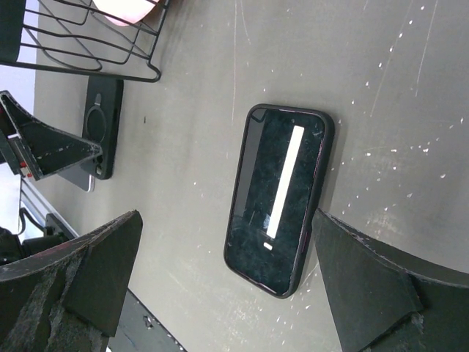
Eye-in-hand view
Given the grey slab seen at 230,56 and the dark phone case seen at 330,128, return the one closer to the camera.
The closer one is the dark phone case.
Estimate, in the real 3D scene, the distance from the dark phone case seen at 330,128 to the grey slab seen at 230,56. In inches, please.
Roughly 4.9 inches.
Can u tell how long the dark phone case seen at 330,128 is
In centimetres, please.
Approximately 15.0 centimetres.
